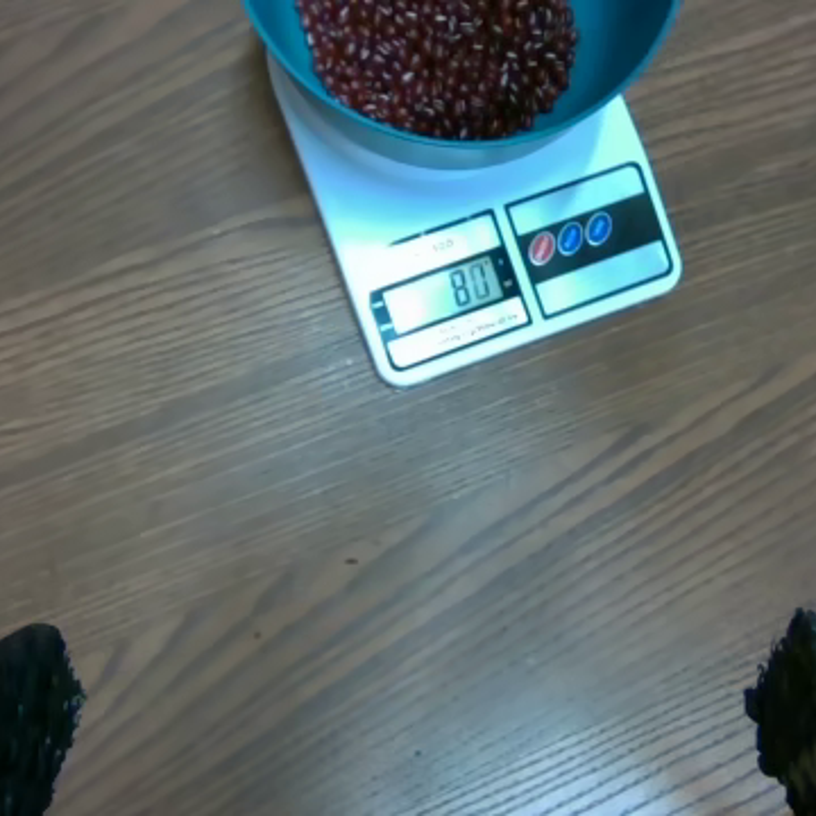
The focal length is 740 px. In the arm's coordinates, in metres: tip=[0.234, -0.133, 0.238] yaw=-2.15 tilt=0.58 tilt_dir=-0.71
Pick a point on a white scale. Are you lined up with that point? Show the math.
White scale: at (499, 252)
Spot straight below the gripper: (383, 544)
Offset right in the image: about 0.051 m
Offset up in the image: about 0.132 m
Image right, in the arm's axes = (cos(yaw), sin(yaw)) = (cos(-2.15), sin(-2.15)) = (-0.547, -0.837)
Image up, in the arm's axes = (-sin(yaw), cos(yaw)) = (0.837, -0.547)
Move = offset right * image right + offset up * image up = 0.051 * (-0.547, -0.837) + 0.132 * (0.837, -0.547) = (0.083, -0.115) m
Target = tip + move = (0.234, -0.133) + (0.083, -0.115) = (0.317, -0.248) m
Length of the move = sqrt(0.083^2 + (-0.115)^2) = 0.142 m
Lined up (within 0.02 m)? 0.142 >= 0.02, so no
